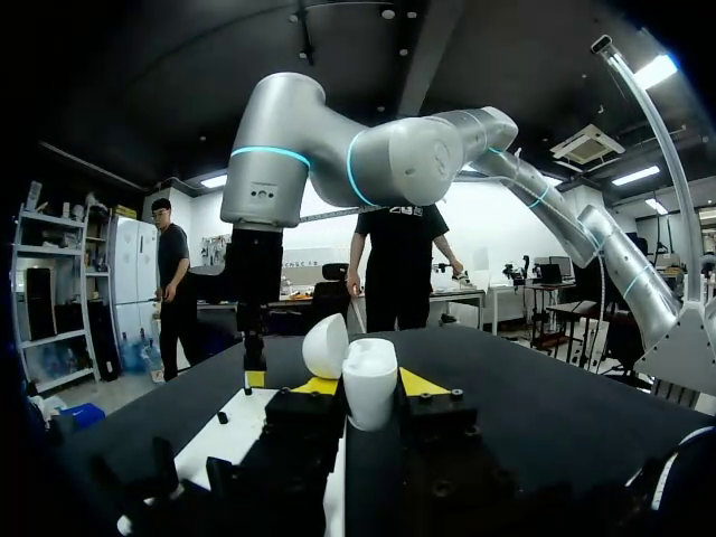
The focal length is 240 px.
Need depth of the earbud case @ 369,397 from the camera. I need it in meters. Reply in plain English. Along the camera's viewing axis, the earbud case @ 369,397 is 0.098 m out.
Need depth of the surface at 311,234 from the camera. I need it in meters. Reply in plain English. Along the camera's viewing axis, the surface at 311,234 is 3.072 m out.
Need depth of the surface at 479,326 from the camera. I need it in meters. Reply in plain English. Along the camera's viewing axis, the surface at 479,326 is 2.384 m out.
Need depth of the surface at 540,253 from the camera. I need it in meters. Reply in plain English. Along the camera's viewing axis, the surface at 540,253 is 3.183 m out.
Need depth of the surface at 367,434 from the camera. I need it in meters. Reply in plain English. Along the camera's viewing axis, the surface at 367,434 is 0.208 m out.
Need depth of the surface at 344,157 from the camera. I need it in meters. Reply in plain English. Along the camera's viewing axis, the surface at 344,157 is 0.219 m out.
